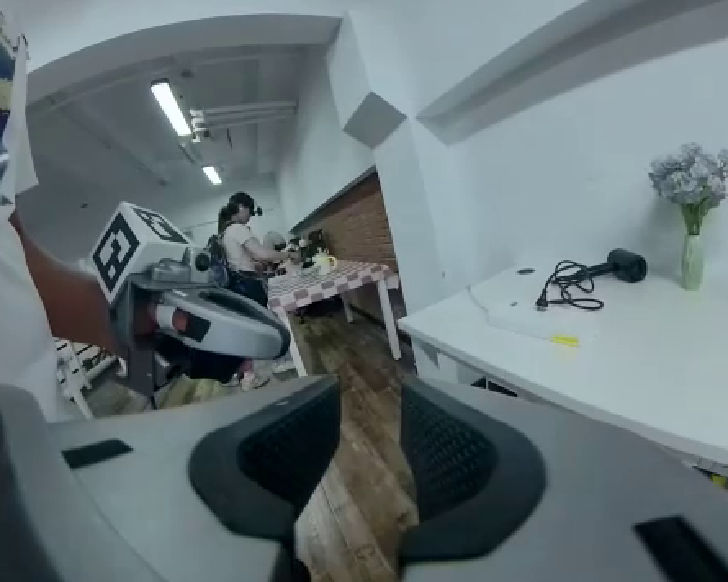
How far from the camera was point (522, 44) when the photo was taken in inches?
17.42

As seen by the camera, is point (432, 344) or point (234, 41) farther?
point (234, 41)

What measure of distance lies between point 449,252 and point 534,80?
796 mm

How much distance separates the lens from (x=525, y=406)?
0.077 m

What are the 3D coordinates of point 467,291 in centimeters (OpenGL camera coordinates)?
(35.0, -0.8, -80.5)

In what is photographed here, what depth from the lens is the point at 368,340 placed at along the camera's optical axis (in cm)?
244.7

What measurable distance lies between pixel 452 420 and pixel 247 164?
255.44 inches

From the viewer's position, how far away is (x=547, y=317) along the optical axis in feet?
1.481

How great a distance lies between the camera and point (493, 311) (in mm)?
555

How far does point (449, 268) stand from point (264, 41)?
5.204ft

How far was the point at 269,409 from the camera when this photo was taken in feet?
0.231

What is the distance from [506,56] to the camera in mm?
507

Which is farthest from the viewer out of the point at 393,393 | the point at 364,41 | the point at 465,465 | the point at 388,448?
the point at 393,393

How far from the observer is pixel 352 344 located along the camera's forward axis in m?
2.461

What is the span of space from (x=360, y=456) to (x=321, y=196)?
260.1cm

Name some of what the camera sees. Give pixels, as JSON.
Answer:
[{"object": "dryer", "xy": [622, 267]}]

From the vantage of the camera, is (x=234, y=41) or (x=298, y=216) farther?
(x=298, y=216)

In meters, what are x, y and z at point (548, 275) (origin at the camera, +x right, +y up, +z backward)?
(0.623, 0.036, -0.715)
